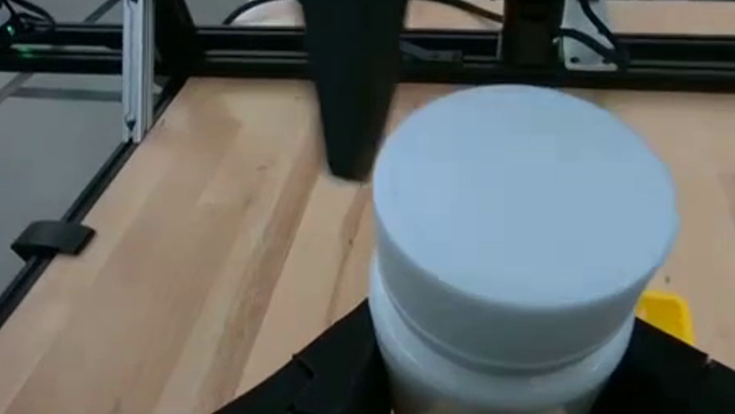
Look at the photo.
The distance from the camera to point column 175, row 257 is 0.417 m.
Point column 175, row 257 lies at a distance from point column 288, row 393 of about 0.376 m.
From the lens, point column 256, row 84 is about 0.569 m away.
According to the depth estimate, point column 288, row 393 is 0.066 m from the camera.
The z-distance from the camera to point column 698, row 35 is 0.498 m.
